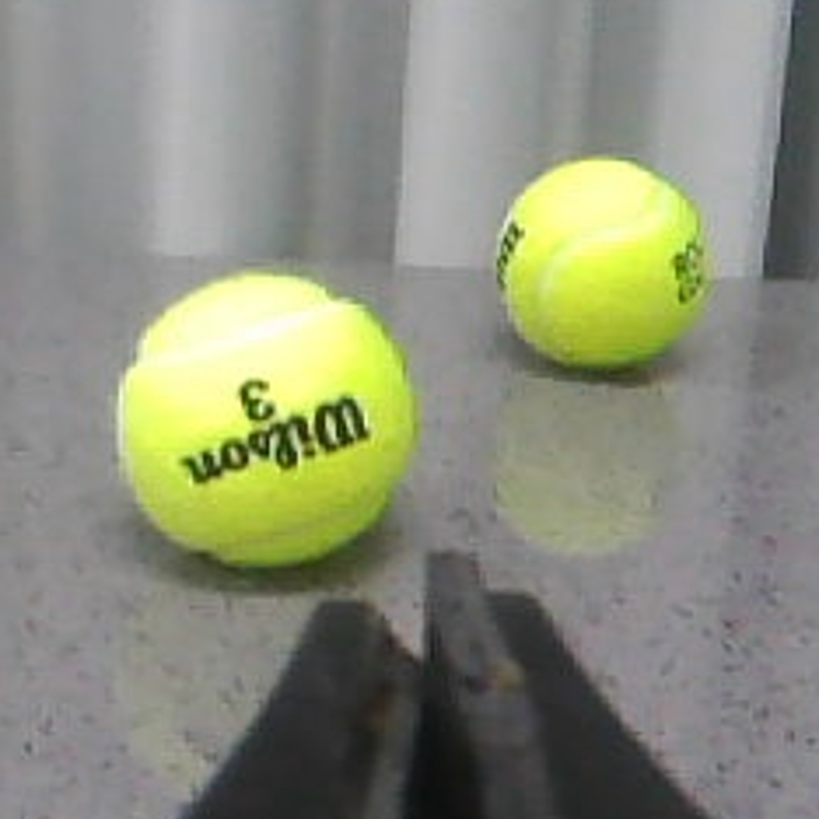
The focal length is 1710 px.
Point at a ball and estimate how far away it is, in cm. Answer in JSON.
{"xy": [267, 414], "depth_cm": 36.9}
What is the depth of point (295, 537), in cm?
38.0
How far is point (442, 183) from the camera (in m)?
0.671
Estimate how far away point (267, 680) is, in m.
0.350
